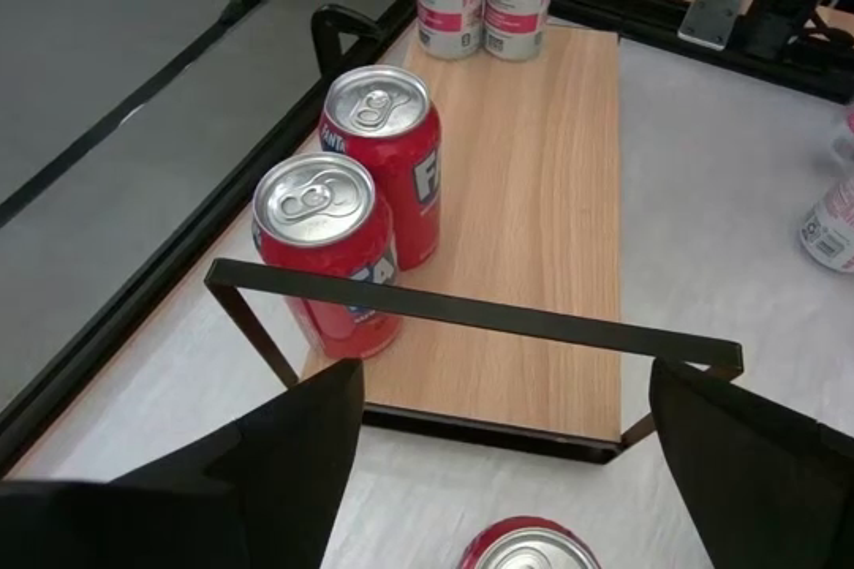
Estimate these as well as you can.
To line the gripper up with the red can near (378, 117), it needs to move 49 mm left.
In tool coordinates, the vertical delta from the gripper's pointing axis to the red can near (378, 117) is 49 mm up.
The lateral offset of the white can near (519, 33) from the gripper fingertips is 44 mm right.
